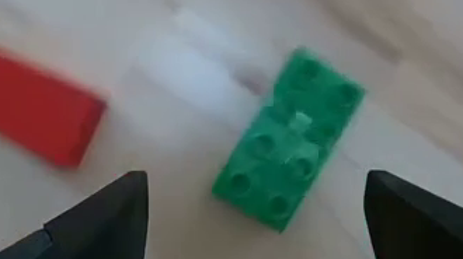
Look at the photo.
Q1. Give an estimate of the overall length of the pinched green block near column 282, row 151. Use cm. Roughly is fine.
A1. 6 centimeters

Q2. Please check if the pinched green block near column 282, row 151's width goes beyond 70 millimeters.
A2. no

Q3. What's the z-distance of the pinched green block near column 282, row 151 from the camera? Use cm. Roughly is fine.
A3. 17 centimeters

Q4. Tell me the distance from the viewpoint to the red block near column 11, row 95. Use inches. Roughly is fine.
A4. 7 inches

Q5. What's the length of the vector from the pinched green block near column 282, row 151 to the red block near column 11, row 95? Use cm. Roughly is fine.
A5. 10 centimeters

